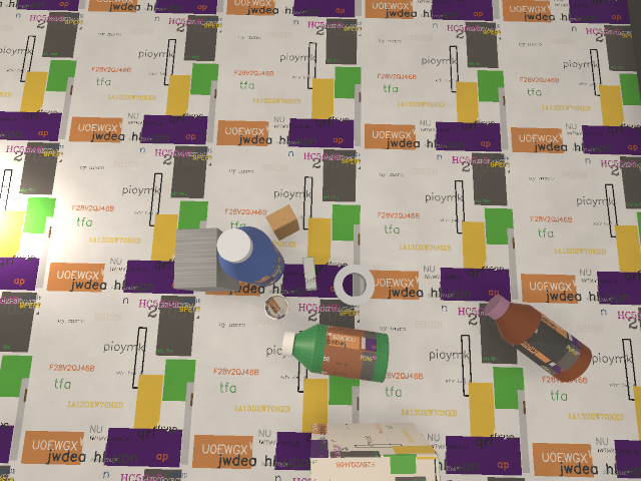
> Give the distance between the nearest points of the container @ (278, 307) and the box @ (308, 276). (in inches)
1.1
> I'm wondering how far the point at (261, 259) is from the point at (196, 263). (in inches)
3.1
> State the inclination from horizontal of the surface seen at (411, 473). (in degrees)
0
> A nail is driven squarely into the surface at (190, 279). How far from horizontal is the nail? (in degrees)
90
